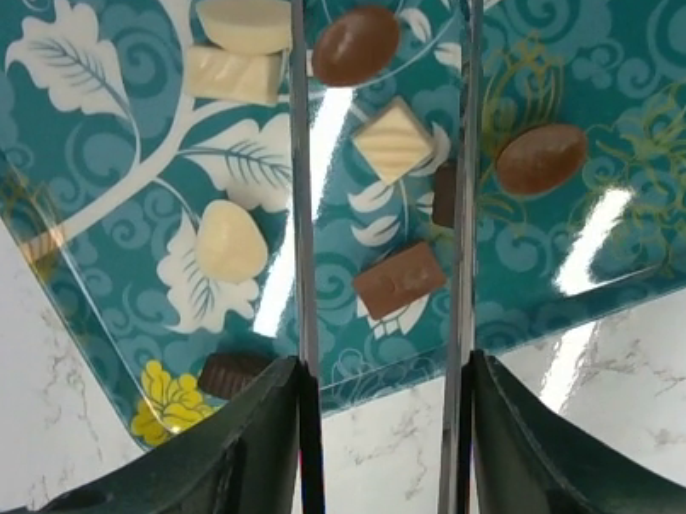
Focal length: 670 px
depth from camera for point (394, 31)
24.9 centimeters
What's the range from the camera to point (320, 123)?
27.9 centimeters
What's nearer the camera in this picture, point (503, 489) or point (577, 266)?
Point (503, 489)
Please verify whether the lens is less than 50 centimeters from point (673, 60).
Yes
Can you tell if point (295, 419) is closer to the camera than point (657, 72)?
Yes
Can you estimate how far point (503, 489) is from point (673, 60)?
21.7 centimeters
